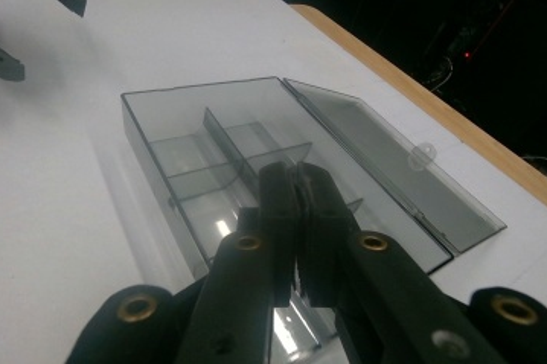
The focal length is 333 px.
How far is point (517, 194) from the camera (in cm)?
30.8
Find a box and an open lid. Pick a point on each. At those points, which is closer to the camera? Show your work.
Box: at (247, 174), depth ≈ 22.6 cm
Open lid: at (390, 171), depth ≈ 28.7 cm
Comparison: 22.6 < 28.7
Closer to the camera: box
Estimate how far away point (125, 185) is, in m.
0.217
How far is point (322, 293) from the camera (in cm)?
8.0
